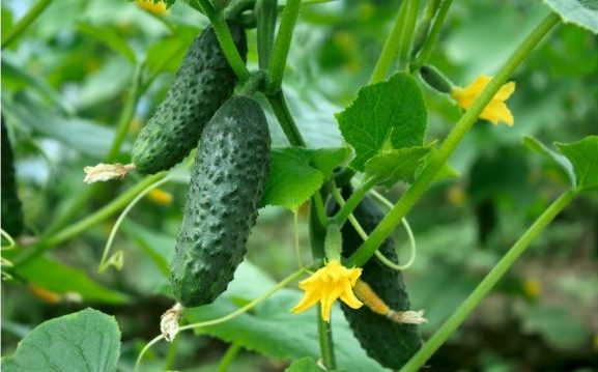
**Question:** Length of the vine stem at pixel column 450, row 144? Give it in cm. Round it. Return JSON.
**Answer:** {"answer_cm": 16}

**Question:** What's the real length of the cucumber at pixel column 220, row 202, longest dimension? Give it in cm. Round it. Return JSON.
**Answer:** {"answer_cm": 10}

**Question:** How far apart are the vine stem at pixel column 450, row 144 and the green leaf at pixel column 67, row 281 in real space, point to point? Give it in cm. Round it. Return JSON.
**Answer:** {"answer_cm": 42}

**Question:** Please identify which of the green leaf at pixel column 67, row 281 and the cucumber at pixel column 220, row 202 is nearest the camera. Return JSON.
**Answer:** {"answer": "cucumber"}

